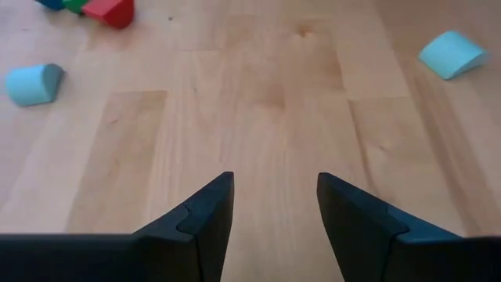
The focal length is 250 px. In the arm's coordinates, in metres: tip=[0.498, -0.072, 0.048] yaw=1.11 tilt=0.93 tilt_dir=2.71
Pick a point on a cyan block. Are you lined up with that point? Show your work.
Cyan block: at (32, 82)
Where the gripper would land if lowered straight down: (273, 220)
Offset right in the picture ≈ -0.186 m
Offset up in the picture ≈ 0.104 m
Picture right, in the arm's axes = (cos(yaw), sin(yaw)) = (cos(1.11), sin(1.11)) = (0.445, 0.896)
Picture up, in the arm's axes = (-sin(yaw), cos(yaw)) = (-0.896, 0.445)
Move = offset right · picture right + offset up · picture up = -0.186 · (0.445, 0.896) + 0.104 · (-0.896, 0.445) = (-0.176, -0.120) m
New position = tip + move = (0.498, -0.072) + (-0.176, -0.120) = (0.322, -0.192) m
Length of the move = √((-0.176)² + (-0.120)²) = 0.213 m
Lined up (within 0.02 m)? 0.213 ≥ 0.02, so no
